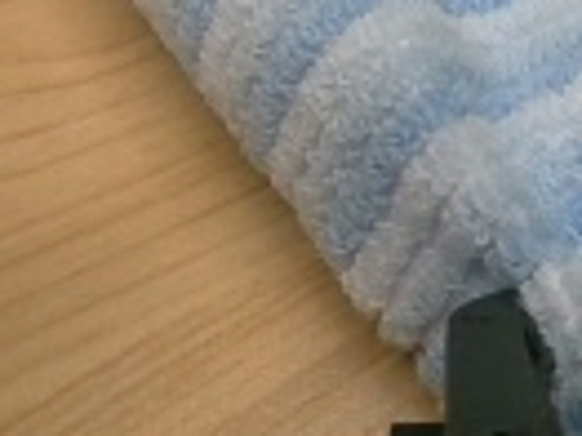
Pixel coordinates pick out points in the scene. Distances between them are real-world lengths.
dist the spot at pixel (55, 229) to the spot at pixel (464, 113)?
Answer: 2.3 inches.
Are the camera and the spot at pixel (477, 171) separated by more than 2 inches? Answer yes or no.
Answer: Yes.
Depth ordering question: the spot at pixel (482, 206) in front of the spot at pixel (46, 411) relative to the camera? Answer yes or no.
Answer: Yes.
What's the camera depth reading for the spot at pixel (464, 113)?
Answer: 4.0 inches.
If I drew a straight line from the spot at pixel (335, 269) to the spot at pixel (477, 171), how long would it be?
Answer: 1.0 inches.
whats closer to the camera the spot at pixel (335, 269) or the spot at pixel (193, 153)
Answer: The spot at pixel (335, 269).
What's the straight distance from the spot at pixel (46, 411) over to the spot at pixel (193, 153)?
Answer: 1.7 inches.
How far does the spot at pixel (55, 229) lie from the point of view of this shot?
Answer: 5.3 inches.
